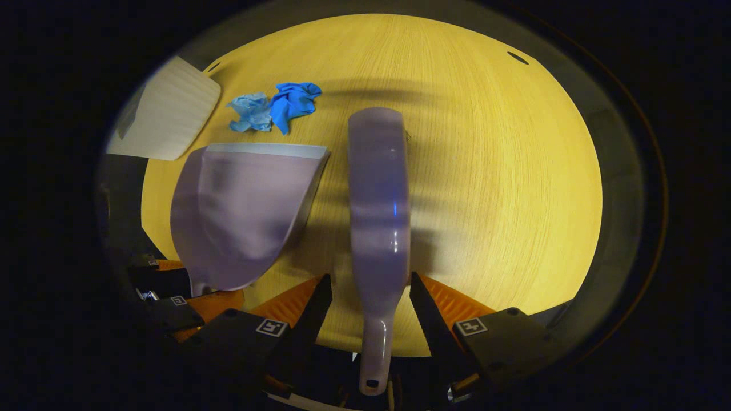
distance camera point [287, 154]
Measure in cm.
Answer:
about 15.7 cm
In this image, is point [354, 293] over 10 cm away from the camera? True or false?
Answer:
true
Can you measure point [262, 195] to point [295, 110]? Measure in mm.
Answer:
about 113 mm
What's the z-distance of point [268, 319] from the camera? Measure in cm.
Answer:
about 6.4 cm
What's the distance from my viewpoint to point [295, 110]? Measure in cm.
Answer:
about 13.5 cm
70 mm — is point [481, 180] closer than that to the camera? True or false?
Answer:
false
